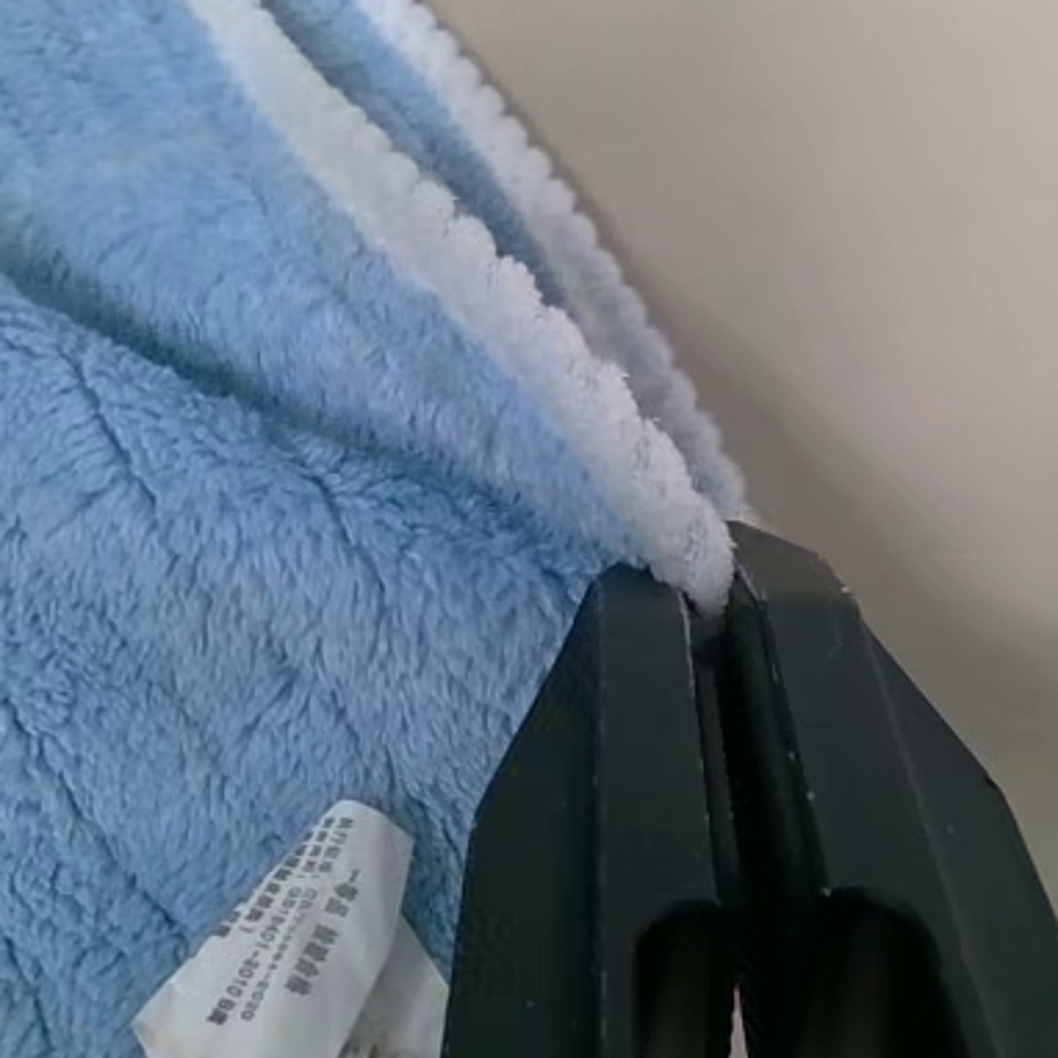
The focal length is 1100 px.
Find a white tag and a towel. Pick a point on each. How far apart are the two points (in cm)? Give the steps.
White tag: at (247, 1028), depth: about 8.6 cm
Towel: at (203, 411), depth: about 10.7 cm
Difference in the image plane: about 5.2 cm
Depth difference = 10.7 - 8.6 = 2.1 cm
Straight-line distance = sqrt(difference in the image plane^2 + depth difference^2) = sqrt(5.2^2 + 2.1^2) = 5.6 cm
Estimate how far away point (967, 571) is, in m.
0.12
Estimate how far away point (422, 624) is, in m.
0.10
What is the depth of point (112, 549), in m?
0.10
